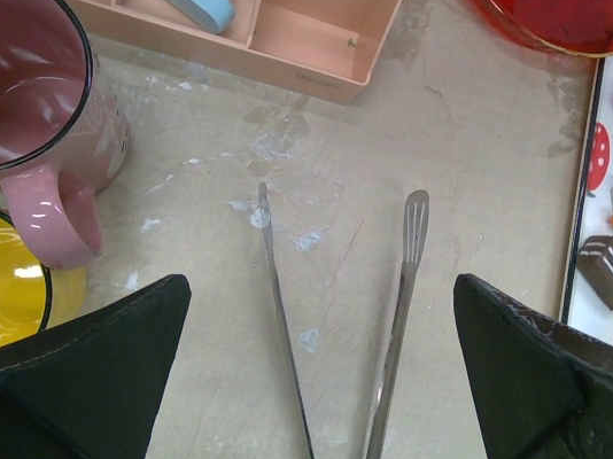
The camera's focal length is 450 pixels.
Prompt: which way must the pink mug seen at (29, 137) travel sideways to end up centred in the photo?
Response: Right

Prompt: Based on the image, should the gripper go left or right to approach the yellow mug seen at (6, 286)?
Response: Left

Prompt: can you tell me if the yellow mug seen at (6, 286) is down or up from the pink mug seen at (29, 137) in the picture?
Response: Down

